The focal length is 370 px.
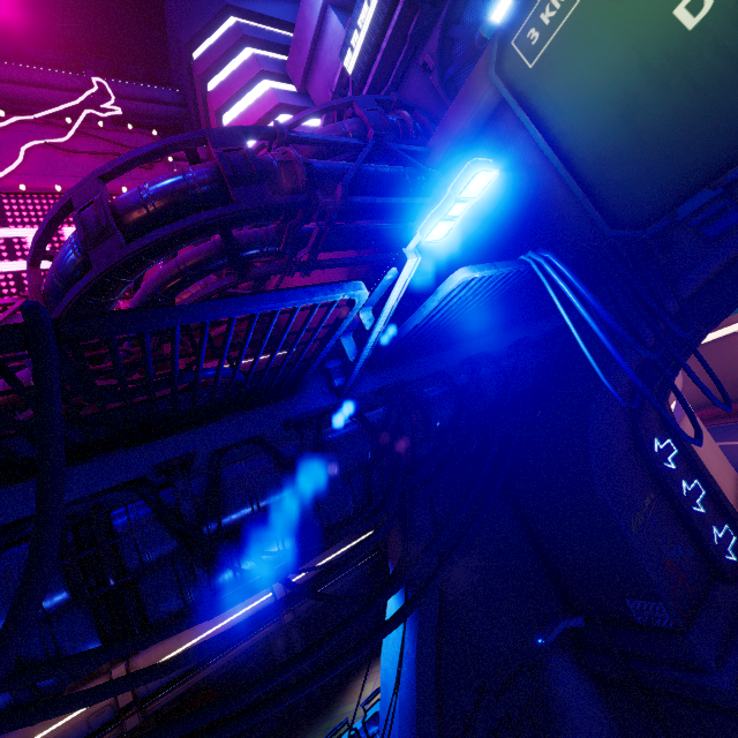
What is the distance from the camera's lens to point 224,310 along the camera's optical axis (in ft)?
7.59

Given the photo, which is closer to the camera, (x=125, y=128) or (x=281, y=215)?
(x=281, y=215)

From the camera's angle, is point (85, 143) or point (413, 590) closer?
point (413, 590)

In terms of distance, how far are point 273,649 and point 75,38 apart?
63.1 m

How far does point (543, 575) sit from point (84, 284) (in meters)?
14.0

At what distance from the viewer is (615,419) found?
10.3 metres

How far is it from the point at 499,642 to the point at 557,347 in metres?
7.91

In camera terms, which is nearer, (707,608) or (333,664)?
(333,664)

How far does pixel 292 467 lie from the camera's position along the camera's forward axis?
4.93 meters

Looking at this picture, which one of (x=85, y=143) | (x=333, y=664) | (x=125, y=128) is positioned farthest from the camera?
(x=125, y=128)

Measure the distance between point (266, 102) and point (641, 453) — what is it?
72.5 feet

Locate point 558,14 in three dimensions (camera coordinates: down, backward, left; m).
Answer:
(-6.94, -7.22, -3.71)

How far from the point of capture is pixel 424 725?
7949 mm

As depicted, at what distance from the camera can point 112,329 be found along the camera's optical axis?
198cm

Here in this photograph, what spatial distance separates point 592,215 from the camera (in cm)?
747

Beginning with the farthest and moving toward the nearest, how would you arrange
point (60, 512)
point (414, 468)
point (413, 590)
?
point (413, 590) > point (414, 468) > point (60, 512)

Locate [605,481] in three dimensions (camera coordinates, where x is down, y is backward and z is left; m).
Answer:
(2.99, -9.82, -6.31)

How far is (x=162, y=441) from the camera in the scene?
3.87 meters

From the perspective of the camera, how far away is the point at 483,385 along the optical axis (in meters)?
7.86

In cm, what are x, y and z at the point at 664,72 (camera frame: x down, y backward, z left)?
(-501, -622, -499)

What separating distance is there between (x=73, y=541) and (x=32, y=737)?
38.9ft

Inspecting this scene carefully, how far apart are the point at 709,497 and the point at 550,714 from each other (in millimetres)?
7980

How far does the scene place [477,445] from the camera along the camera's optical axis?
29.4 feet
